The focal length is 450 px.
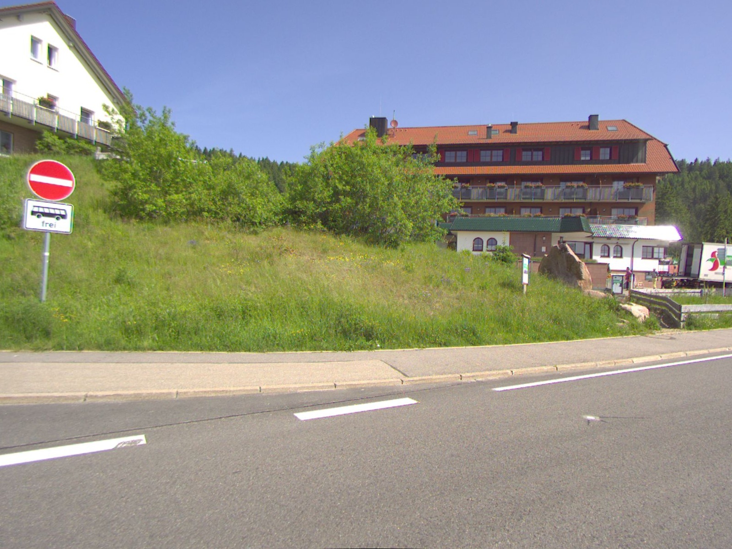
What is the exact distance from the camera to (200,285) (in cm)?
1187

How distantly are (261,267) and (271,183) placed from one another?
8321mm

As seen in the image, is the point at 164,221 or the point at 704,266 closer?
the point at 164,221

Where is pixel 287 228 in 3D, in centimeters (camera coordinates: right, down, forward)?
(-315, -179, 1827)

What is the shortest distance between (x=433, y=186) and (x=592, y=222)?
30.1m

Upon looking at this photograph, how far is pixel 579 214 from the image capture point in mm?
38954

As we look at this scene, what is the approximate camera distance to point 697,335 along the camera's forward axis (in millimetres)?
11771

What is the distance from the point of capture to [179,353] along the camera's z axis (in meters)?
7.42

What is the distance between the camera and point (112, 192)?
17.4 metres

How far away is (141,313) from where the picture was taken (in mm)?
8544

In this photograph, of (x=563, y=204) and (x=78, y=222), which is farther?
(x=563, y=204)

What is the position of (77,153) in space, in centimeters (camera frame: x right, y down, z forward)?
(-1546, -623, 2454)

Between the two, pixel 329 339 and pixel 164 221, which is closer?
pixel 329 339

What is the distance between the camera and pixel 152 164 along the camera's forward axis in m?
16.2

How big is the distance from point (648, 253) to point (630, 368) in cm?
4312

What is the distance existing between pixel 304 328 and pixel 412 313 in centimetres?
301

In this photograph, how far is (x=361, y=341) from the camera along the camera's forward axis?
28.3 ft

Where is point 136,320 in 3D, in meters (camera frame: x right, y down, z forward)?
(-4.20, 0.82, 8.37)

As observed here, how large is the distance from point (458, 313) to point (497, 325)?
131 cm

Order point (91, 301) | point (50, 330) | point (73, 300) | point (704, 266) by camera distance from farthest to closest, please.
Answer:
1. point (704, 266)
2. point (91, 301)
3. point (73, 300)
4. point (50, 330)

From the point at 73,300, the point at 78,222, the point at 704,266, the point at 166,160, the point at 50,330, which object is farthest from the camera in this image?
the point at 704,266

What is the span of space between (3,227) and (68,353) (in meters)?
8.60

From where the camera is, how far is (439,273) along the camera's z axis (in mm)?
14543
